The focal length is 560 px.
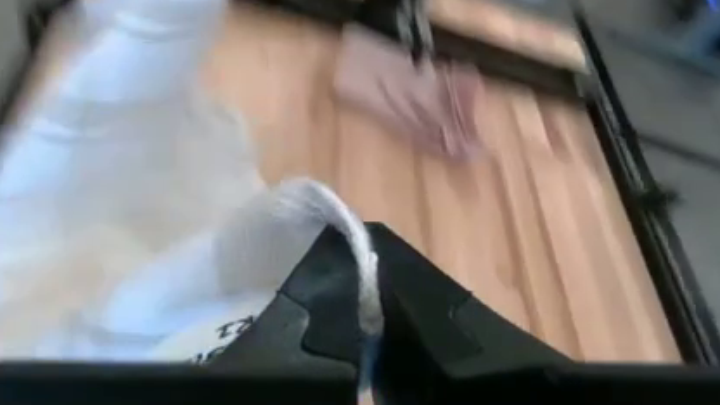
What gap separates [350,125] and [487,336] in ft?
1.93

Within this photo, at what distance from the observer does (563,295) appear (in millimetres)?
641

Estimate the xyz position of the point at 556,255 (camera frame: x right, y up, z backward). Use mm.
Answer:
(222, -58, -671)

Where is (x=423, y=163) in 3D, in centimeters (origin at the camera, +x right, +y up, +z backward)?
(7.1, 4.7, -66.0)

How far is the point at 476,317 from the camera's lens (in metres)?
0.07

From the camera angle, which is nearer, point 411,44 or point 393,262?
point 393,262

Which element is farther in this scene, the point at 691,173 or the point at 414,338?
the point at 691,173

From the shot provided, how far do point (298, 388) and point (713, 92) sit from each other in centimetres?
336.3

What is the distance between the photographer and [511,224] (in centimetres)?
66.8

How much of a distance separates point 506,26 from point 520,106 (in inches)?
7.30

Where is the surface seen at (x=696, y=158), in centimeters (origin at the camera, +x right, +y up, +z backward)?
(138.5, 19.0, -244.5)

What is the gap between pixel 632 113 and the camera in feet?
8.00

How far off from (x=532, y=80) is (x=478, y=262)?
0.35m

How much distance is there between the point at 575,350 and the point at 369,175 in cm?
27.5

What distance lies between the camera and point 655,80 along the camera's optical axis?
2687 millimetres

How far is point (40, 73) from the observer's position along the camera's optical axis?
0.50m

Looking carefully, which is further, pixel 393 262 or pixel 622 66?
pixel 622 66

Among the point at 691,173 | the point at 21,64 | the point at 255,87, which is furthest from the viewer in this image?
the point at 691,173

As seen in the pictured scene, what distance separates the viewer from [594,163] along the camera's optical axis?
2.630ft

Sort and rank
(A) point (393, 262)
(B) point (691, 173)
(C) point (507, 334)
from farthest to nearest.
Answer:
(B) point (691, 173) → (A) point (393, 262) → (C) point (507, 334)

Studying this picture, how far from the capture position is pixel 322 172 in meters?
0.59

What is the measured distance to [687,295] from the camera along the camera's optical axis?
71.0cm

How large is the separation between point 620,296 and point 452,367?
684 millimetres
